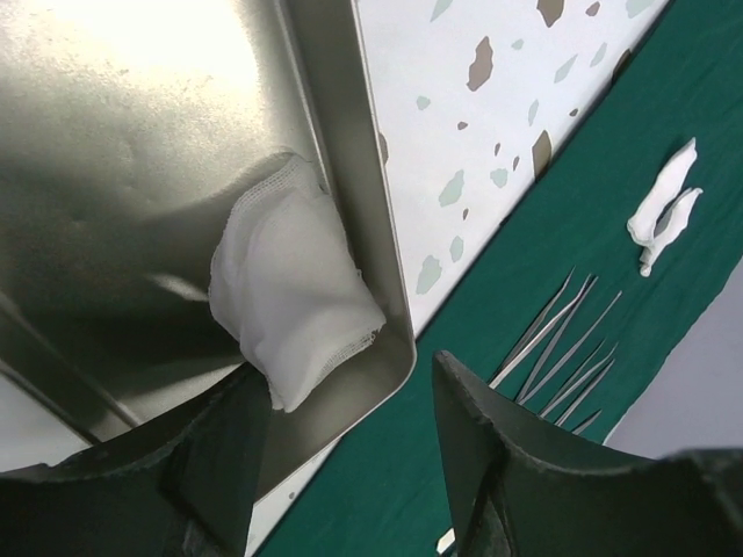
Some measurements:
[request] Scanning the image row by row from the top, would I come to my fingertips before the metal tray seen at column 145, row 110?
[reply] no
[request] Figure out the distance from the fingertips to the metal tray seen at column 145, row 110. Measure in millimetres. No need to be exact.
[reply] 90 millimetres
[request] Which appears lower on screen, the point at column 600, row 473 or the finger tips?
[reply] the point at column 600, row 473
